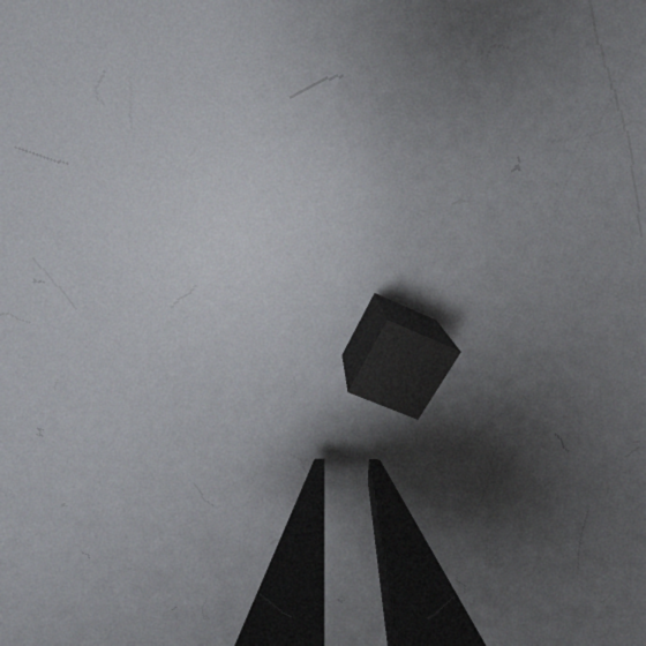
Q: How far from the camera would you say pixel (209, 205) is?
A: 0.138 m
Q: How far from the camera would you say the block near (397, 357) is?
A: 0.129 m
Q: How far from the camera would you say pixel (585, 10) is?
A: 0.121 m
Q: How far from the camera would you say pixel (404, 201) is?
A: 0.139 m
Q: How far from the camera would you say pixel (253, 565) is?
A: 0.199 m
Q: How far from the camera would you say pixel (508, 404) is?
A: 0.169 m
